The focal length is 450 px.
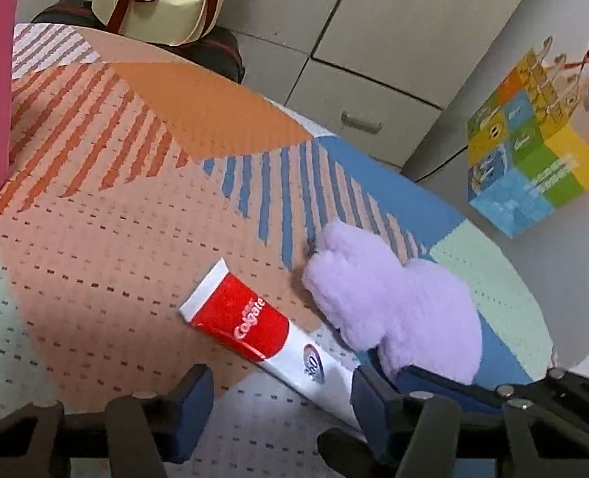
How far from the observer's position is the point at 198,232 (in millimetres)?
220

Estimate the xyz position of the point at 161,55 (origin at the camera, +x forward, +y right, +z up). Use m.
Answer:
(0.343, -0.108, 0.153)

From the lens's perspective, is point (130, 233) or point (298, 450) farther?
point (130, 233)

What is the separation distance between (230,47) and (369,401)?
705 millimetres

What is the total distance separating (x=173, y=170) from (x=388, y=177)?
18.1cm

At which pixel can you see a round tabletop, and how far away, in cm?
(91, 235), 18.9 cm

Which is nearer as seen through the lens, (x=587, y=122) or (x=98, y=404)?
(x=98, y=404)

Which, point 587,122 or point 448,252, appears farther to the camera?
point 587,122

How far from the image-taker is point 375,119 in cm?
100.4

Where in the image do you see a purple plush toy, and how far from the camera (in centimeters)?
[394,308], 19.2 centimeters

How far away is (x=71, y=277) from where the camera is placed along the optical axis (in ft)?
0.56

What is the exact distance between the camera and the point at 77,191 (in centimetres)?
20.2

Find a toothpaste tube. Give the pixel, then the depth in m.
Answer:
(267, 338), 0.178 m

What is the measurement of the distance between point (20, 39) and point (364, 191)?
29.1cm

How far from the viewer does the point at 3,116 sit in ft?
0.52

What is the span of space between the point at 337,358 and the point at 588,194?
1.926ft

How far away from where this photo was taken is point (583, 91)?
0.57 m

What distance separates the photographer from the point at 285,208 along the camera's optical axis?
26.4 centimetres

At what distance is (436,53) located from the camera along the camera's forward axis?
2.885 feet

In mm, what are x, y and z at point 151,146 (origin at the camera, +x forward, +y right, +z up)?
(250, -82, 55)
